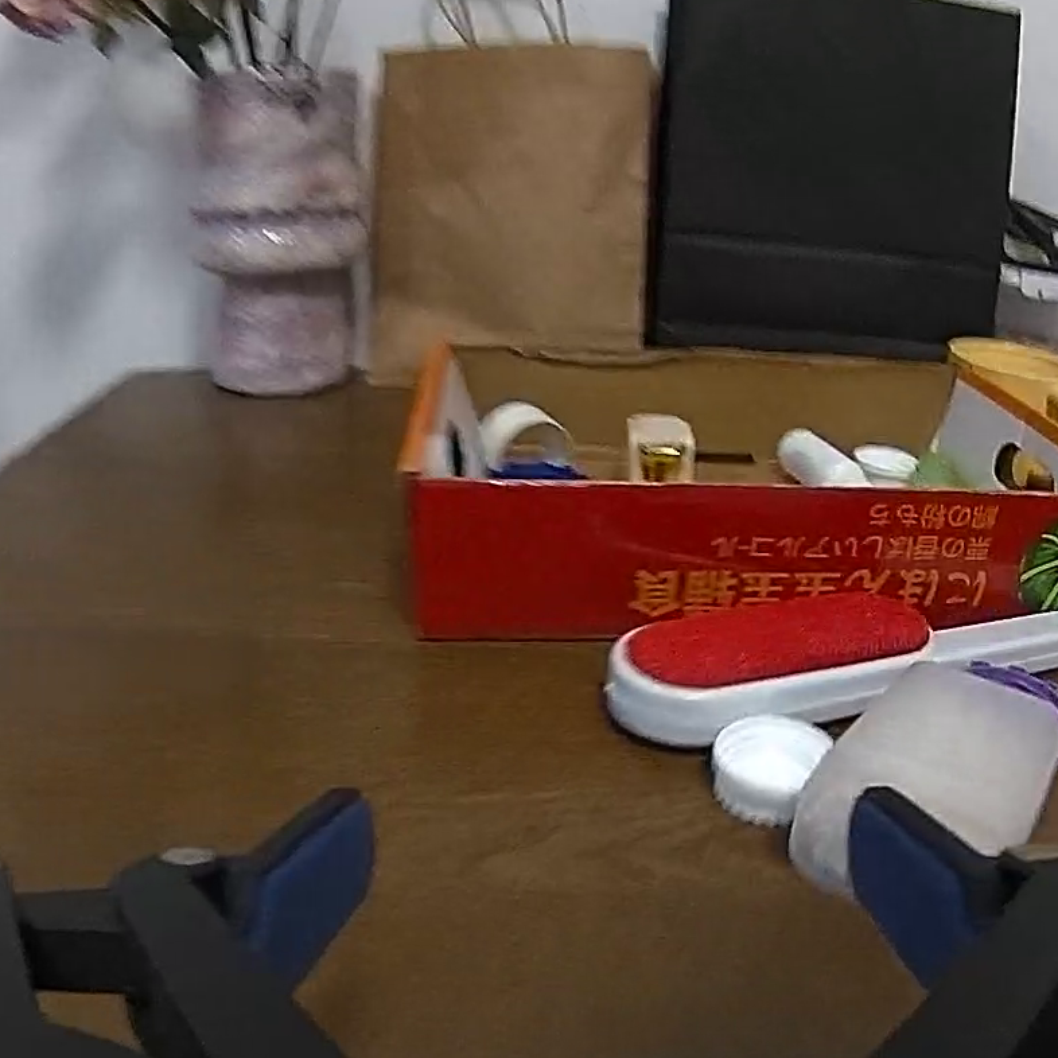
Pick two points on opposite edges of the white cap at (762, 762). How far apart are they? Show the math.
Actual span ≈ 3.8 cm
Edge pixels: (732, 815), (787, 718)
Apparent span = √((787 − 732)² + (815 − 718)²) = 112 px
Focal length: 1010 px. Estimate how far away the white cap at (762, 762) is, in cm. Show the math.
Depth = focal length × actual span ÷ apparent span = 1010 × 3.8 ÷ 112 = 34.3 cm
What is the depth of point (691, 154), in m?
0.667
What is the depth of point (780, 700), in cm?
34.5
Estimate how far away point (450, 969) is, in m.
0.253
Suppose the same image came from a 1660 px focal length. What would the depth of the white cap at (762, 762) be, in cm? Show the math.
Depth = focal length × actual span ÷ apparent span = 1660 × 3.8 ÷ 112 = 56.3 cm
